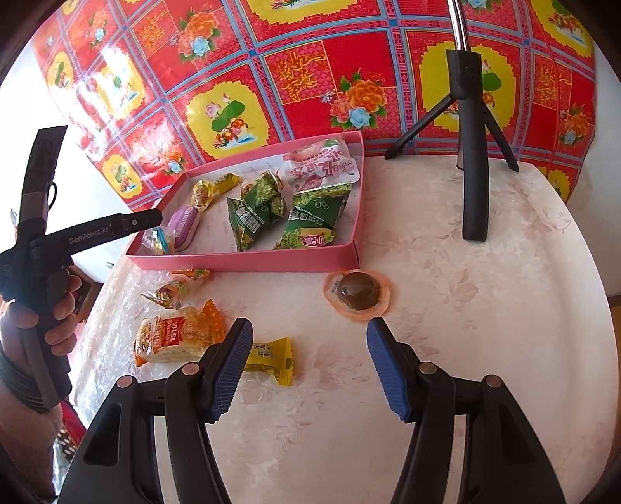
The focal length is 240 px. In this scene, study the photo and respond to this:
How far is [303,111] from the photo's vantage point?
234 millimetres

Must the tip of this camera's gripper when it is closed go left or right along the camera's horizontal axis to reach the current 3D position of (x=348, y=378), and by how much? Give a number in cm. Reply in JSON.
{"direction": "right", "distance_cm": 2.1}

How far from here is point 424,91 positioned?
0.592ft

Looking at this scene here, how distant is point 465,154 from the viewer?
0.465 ft

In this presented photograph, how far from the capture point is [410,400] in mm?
62

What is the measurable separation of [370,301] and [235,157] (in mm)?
268

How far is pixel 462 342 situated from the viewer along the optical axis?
0.117 metres

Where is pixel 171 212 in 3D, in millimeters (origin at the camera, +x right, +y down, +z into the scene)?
(-208, -71, 308)

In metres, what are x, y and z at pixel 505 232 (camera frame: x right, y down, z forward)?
(0.161, -0.023, 0.148)

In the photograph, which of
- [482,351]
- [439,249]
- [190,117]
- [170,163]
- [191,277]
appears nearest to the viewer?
[482,351]

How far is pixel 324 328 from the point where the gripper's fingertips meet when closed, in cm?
2.5

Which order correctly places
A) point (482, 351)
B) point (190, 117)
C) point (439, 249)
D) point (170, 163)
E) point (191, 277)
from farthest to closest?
point (170, 163) > point (190, 117) > point (191, 277) > point (439, 249) > point (482, 351)

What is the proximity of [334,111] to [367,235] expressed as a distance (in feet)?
0.498

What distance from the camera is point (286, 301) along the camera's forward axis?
6.77 inches

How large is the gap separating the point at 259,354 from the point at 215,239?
150mm

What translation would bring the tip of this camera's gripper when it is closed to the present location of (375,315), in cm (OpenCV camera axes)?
(4.0, -0.1, 1.5)

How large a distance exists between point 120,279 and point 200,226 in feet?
0.516

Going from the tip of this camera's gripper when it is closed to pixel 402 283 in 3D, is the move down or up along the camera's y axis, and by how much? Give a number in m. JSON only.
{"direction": "up", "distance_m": 0.020}

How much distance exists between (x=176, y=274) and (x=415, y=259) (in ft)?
0.671

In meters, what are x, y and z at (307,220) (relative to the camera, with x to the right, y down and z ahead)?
(-0.003, -0.029, 0.174)

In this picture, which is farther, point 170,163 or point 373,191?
point 170,163

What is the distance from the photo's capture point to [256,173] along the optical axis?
302 millimetres

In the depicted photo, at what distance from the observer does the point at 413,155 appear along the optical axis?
242 mm

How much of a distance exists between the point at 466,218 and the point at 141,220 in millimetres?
275

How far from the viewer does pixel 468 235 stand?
0.154 metres

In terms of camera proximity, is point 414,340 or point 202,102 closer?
point 414,340

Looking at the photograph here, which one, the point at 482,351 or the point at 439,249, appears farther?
the point at 439,249
